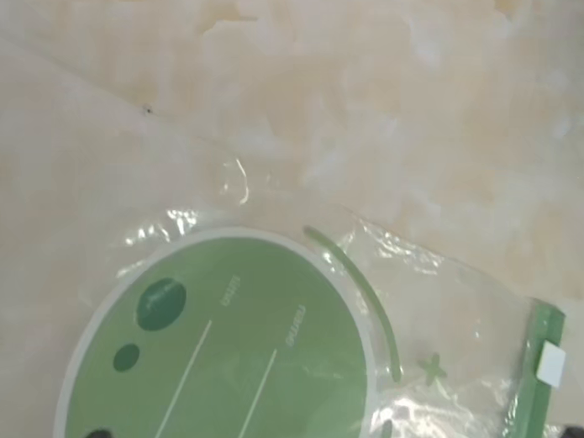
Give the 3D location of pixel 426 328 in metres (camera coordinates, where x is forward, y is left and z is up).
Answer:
(0.227, -0.054, -0.039)

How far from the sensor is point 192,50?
23.6 centimetres

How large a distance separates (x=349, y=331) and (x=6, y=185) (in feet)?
0.454

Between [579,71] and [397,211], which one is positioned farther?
[579,71]

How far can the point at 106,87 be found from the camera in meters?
0.229

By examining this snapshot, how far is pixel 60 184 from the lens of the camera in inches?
8.71

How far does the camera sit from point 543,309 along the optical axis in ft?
0.767

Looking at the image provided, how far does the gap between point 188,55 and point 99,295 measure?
9.5 cm

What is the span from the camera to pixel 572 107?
252 mm

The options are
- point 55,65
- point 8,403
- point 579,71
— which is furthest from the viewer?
point 579,71

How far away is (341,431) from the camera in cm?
21.8

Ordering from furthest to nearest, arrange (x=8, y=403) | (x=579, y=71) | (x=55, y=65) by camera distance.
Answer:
(x=579, y=71) → (x=55, y=65) → (x=8, y=403)

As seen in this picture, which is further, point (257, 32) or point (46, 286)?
point (257, 32)

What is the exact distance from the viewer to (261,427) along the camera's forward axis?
0.705 ft

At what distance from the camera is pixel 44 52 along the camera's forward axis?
0.229 m

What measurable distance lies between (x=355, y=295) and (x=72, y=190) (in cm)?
11.4

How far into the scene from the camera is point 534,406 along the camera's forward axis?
226mm

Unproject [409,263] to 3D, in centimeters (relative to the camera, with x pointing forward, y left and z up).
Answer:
(23.1, -4.8, -1.6)

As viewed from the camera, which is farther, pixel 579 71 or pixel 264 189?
pixel 579 71

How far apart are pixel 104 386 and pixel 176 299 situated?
0.035 m

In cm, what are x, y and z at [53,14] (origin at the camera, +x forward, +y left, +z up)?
(23.2, 9.7, 7.9)

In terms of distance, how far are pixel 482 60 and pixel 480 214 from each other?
0.225ft

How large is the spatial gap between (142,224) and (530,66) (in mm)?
185
